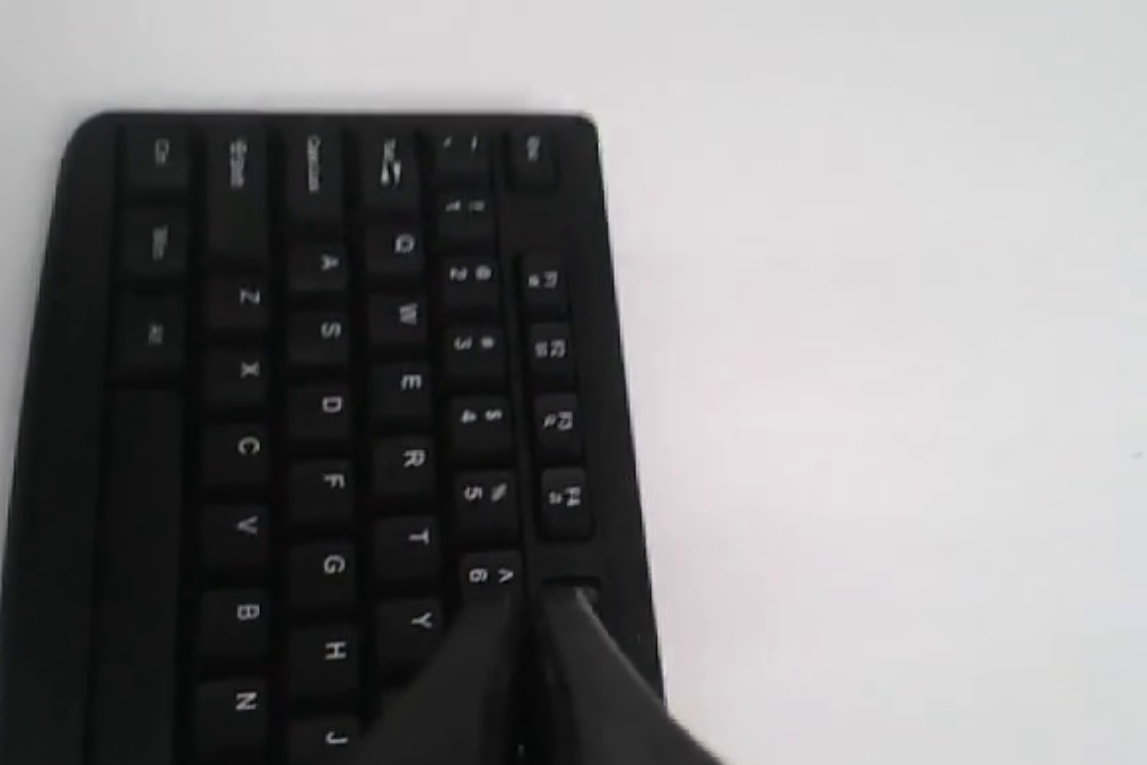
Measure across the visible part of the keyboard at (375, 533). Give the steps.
True size ~ 14.6 cm
Endpoints: (8, 531), (642, 535)
Size in the image = sqrt((642 - 8)**2 + (535 - 531)**2) = 634 px
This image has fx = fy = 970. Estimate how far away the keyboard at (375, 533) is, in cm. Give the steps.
Depth = focal length * true size / size in the image = 970 * 14.6 / 634 = 22.3 cm
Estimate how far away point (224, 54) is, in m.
0.28
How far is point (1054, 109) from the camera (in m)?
0.32
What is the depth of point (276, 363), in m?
0.24
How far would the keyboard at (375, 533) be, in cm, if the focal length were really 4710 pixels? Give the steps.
Depth = focal length * true size / size in the image = 4710 * 14.6 / 634 = 108.5 cm
